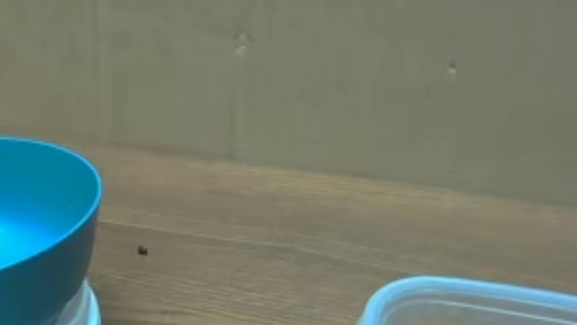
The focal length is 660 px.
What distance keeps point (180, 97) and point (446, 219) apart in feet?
0.897

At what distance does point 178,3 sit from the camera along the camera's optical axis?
607 mm

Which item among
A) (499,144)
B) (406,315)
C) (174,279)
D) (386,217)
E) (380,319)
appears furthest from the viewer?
(499,144)

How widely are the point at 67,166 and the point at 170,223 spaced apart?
15.8 cm

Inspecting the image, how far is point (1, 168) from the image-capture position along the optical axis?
394 mm

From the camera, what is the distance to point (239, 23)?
60.3 centimetres

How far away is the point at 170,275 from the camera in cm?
45.4

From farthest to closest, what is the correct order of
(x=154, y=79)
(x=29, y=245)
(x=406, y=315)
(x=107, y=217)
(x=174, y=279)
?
(x=154, y=79)
(x=107, y=217)
(x=174, y=279)
(x=29, y=245)
(x=406, y=315)

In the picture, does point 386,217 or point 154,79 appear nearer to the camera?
point 386,217

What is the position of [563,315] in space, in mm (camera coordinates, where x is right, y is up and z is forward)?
(134, -75, 333)

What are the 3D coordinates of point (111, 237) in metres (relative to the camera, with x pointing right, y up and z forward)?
(-0.138, -0.058, 0.499)

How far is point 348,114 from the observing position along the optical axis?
2.014 ft

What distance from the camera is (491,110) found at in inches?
23.18

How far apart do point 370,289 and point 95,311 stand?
0.189m

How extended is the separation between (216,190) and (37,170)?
0.700 ft

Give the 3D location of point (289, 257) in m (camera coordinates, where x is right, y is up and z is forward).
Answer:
(0.000, -0.071, 0.490)

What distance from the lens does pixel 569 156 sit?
0.590 metres

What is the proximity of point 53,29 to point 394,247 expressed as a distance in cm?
39.4

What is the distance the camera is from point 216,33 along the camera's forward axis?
611mm

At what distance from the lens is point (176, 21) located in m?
0.613

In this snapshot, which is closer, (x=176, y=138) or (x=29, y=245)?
(x=29, y=245)

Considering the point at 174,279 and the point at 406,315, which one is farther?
the point at 174,279

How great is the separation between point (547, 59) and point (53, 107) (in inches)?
18.61
